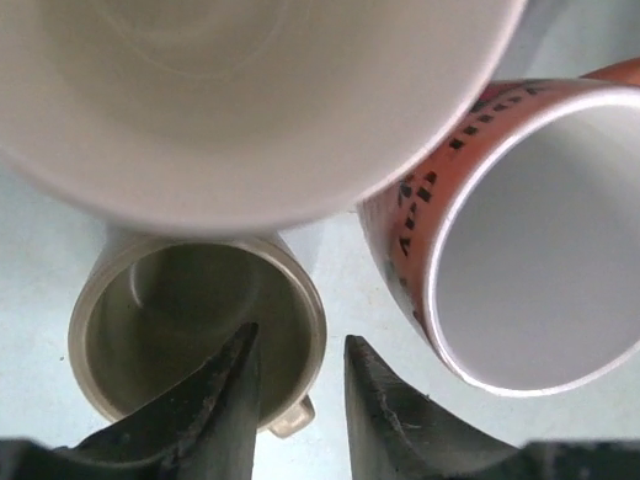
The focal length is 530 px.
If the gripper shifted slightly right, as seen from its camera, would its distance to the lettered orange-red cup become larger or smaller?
smaller
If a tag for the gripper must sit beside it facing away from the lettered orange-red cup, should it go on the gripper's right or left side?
left
